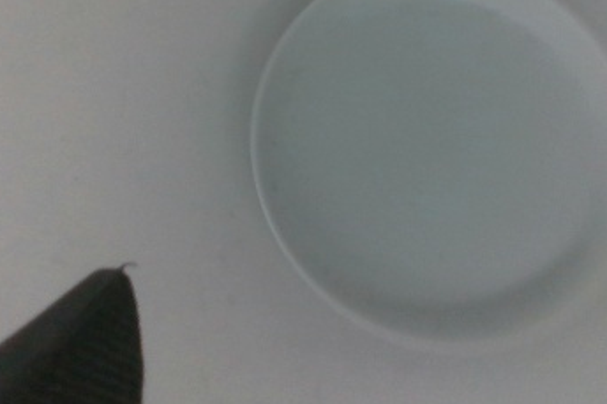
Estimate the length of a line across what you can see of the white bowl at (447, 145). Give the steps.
True size ≈ 18.5 cm
Edge pixels: (286, 252), (599, 44)
Size in the image = √((599 - 286)² + (252 - 44)²) = 376 px
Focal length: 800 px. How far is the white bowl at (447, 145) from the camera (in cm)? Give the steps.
Depth = focal length · true size / size in the image = 800 · 18.5 / 376 = 39.4 cm
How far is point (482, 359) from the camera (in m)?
0.365
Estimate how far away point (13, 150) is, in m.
0.345
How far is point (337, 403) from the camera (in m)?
0.347
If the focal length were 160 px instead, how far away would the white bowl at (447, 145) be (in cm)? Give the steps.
Depth = focal length · true size / size in the image = 160 · 18.5 / 376 = 7.9 cm
